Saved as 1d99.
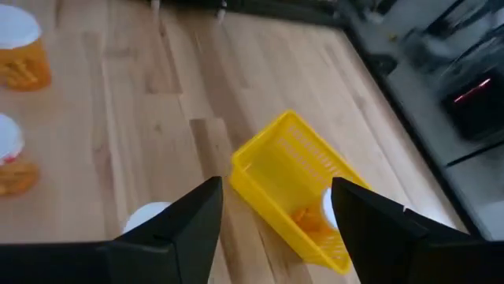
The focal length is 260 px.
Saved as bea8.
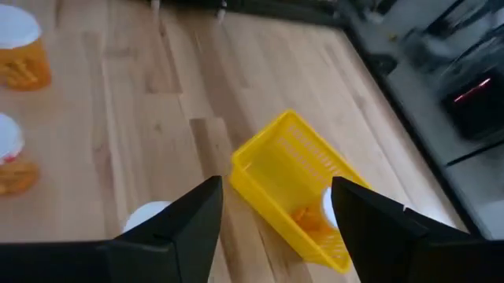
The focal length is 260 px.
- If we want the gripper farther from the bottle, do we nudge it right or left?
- Right
